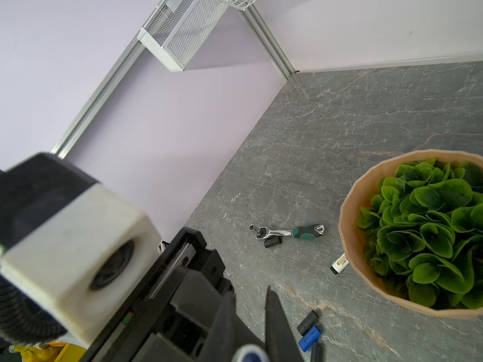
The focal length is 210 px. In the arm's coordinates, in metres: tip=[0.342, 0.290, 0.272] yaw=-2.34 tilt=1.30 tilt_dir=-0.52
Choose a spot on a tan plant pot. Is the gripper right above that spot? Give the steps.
Tan plant pot: pixel (360, 201)
Where the gripper would land: (246, 304)
Error right in the picture ≈ 0.040 m
Error up in the picture ≈ 0.124 m
Picture right, in the arm's axes = (cos(yaw), sin(yaw)) = (cos(-2.34), sin(-2.34)) = (-0.696, -0.718)
Picture up, in the arm's axes = (-sin(yaw), cos(yaw)) = (0.718, -0.696)
Move = error right × picture right + error up × picture up = 0.040 × (-0.696, -0.718) + 0.124 × (0.718, -0.696) = (0.061, -0.115) m
New position = tip + move = (0.342, 0.290) + (0.061, -0.115) = (0.403, 0.175) m
Length of the move = √(0.061² + (-0.115)²) = 0.130 m
Lined up (within 0.02 m)? 0.130 ≥ 0.02, so no
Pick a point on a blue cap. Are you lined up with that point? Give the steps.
Blue cap: pixel (313, 334)
Where the gripper would land: (246, 304)
Error right in the picture ≈ -0.091 m (as if seen from straight overhead; perspective puts the point's pixel right of the landing spot)
Error up in the picture ≈ 0.027 m (as if seen from straight overhead; perspective puts the point's pixel below the landing spot)
Picture right, in the arm's axes = (cos(yaw), sin(yaw)) = (cos(-2.34), sin(-2.34)) = (-0.696, -0.718)
Picture up, in the arm's axes = (-sin(yaw), cos(yaw)) = (0.718, -0.696)
Move = error right × picture right + error up × picture up = -0.091 × (-0.696, -0.718) + 0.027 × (0.718, -0.696) = (0.083, 0.047) m
New position = tip + move = (0.342, 0.290) + (0.083, 0.047) = (0.425, 0.337) m
Length of the move = √(0.083² + 0.047²) = 0.095 m
Lined up (within 0.02 m)? 0.095 ≥ 0.02, so no
